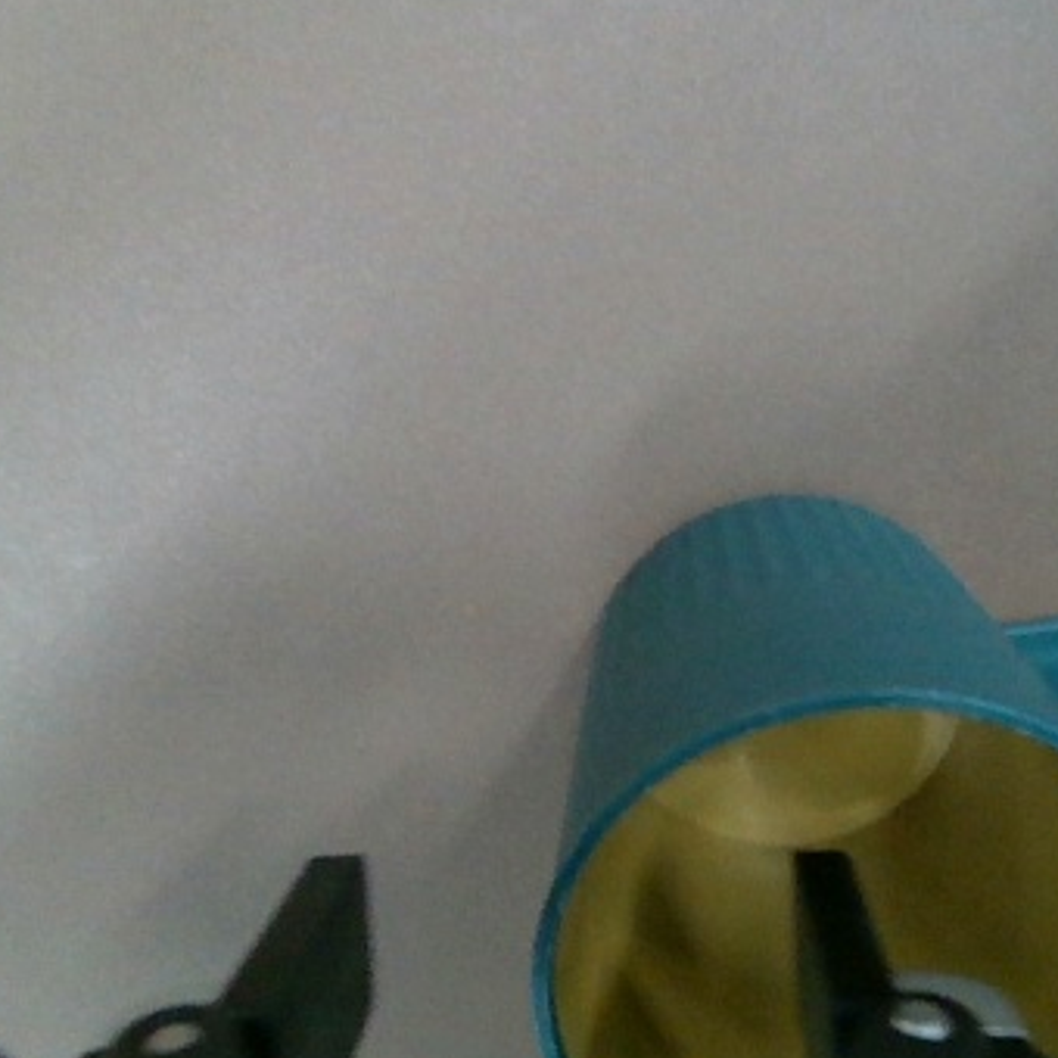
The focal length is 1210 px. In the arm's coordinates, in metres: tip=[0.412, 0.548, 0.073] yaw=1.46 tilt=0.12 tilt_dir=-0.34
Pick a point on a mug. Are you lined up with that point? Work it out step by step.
Mug: pixel (801, 683)
Where the gripper would land: (581, 900)
Error right in the picture ≈ 0.028 m
Error up in the picture ≈ 0.038 m
Picture right, in the arm's axes = (cos(yaw), sin(yaw)) = (cos(1.46), sin(1.46)) = (0.111, 0.994)
Picture up, in the arm's axes = (-sin(yaw), cos(yaw)) = (-0.994, 0.111)
Move = error right × picture right + error up × picture up = 0.028 × (0.111, 0.994) + 0.038 × (-0.994, 0.111) = (-0.035, 0.032) m
Goal = tip + move = (0.412, 0.548) + (-0.035, 0.032) = (0.377, 0.580) m
Distance to move = √((-0.035)² + 0.032²) = 0.047 m
Lined up (within 0.02 m)? 0.047 ≥ 0.02, so no
